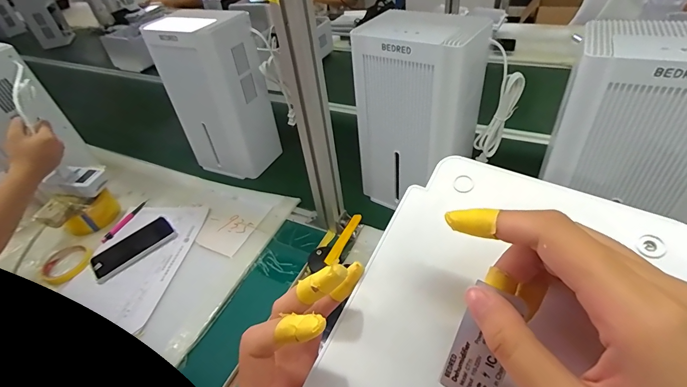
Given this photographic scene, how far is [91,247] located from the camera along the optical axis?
758mm

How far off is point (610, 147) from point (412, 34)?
313 mm

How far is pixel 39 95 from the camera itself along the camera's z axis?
2.263ft

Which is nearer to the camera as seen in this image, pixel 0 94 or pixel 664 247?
pixel 664 247

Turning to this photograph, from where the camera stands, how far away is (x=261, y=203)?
0.793m

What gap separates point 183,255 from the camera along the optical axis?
712 mm

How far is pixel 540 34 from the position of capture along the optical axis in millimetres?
1373

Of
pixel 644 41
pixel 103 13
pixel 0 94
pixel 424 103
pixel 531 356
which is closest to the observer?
pixel 531 356

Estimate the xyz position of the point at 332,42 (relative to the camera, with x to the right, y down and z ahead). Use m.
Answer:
(-0.045, -0.598, 1.418)

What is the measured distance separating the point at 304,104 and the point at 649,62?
0.422 meters

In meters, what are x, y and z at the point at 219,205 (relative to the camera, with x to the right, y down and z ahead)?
(-0.277, 0.027, 0.800)

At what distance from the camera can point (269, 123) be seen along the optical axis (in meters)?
0.886

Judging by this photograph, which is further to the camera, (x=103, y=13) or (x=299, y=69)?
(x=103, y=13)

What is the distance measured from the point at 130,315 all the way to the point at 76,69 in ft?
5.345

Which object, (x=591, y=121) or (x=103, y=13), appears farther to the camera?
(x=103, y=13)

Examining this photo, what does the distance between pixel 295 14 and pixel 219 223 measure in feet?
1.560

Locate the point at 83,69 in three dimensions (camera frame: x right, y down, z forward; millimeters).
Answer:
(-1241, -593, 1704)

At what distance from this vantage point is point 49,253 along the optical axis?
0.764m

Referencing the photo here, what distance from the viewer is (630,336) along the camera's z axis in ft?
0.367

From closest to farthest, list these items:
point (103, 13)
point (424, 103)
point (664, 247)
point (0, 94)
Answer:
point (664, 247) < point (424, 103) < point (0, 94) < point (103, 13)

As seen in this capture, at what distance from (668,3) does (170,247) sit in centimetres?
147.1

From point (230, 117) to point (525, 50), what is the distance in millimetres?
1043

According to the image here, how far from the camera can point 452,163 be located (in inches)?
8.77
